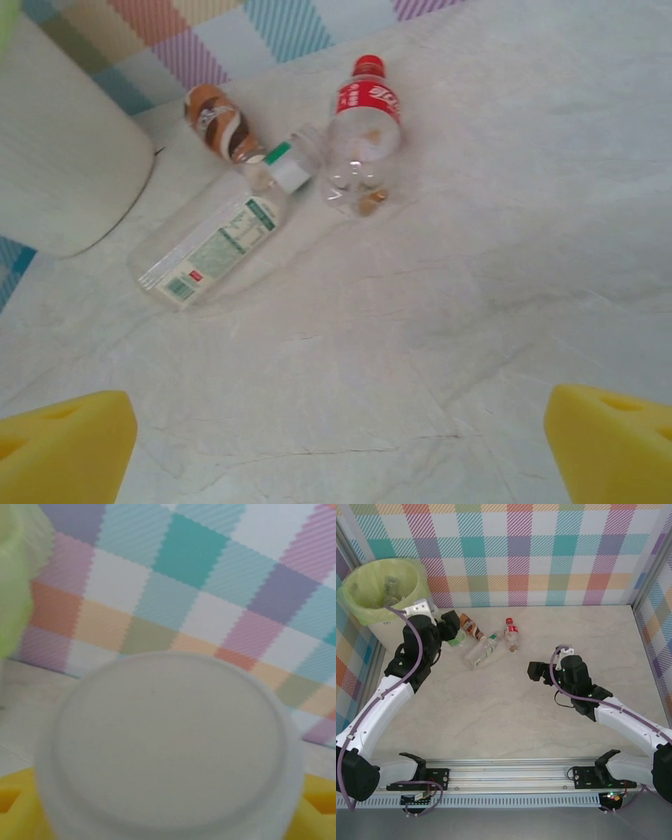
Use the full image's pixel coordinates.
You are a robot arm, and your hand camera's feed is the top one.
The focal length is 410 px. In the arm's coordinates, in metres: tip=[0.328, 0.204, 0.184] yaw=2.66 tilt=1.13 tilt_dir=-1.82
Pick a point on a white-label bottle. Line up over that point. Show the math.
White-label bottle: pixel (210, 250)
Spot straight below the gripper: (478, 485)
Error right in the image ≈ -0.174 m
Error up in the image ≈ 0.177 m
Image right, in the arm's axes = (cos(yaw), sin(yaw)) = (cos(2.66), sin(2.66)) = (-0.886, 0.463)
Image up, in the arm's axes = (-sin(yaw), cos(yaw)) = (-0.463, -0.886)
Move = error right × image right + error up × image up = -0.174 × (-0.886, 0.463) + 0.177 × (-0.463, -0.886) = (0.072, -0.237) m
Target = tip + move = (0.328, 0.204) + (0.072, -0.237) = (0.400, -0.033) m
Distance to move = √(0.072² + (-0.237)²) = 0.248 m
Already lined up (within 0.02 m)? 0.248 ≥ 0.02, so no
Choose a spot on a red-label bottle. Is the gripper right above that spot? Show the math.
Red-label bottle: pixel (362, 131)
Spot straight below the gripper: (478, 485)
Error right in the image ≈ -0.026 m
Error up in the image ≈ 0.230 m
Image right, in the arm's axes = (cos(yaw), sin(yaw)) = (cos(2.66), sin(2.66)) = (-0.886, 0.463)
Image up, in the arm's axes = (-sin(yaw), cos(yaw)) = (-0.463, -0.886)
Move = error right × image right + error up × image up = -0.026 × (-0.886, 0.463) + 0.230 × (-0.463, -0.886) = (-0.083, -0.216) m
Target = tip + move = (0.328, 0.204) + (-0.083, -0.216) = (0.245, -0.012) m
Distance to move = √((-0.083)² + (-0.216)²) = 0.231 m
Lined up (within 0.02 m)? 0.231 ≥ 0.02, so no
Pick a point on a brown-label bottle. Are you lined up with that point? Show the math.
Brown-label bottle: pixel (219, 117)
Spot straight below the gripper: (478, 485)
Error right in the image ≈ -0.185 m
Error up in the image ≈ 0.342 m
Image right, in the arm's axes = (cos(yaw), sin(yaw)) = (cos(2.66), sin(2.66)) = (-0.886, 0.463)
Image up, in the arm's axes = (-sin(yaw), cos(yaw)) = (-0.463, -0.886)
Move = error right × image right + error up × image up = -0.185 × (-0.886, 0.463) + 0.342 × (-0.463, -0.886) = (0.006, -0.389) m
Target = tip + move = (0.328, 0.204) + (0.006, -0.389) = (0.334, -0.185) m
Distance to move = √(0.006² + (-0.389)²) = 0.389 m
Lined up (within 0.02 m)? 0.389 ≥ 0.02, so no
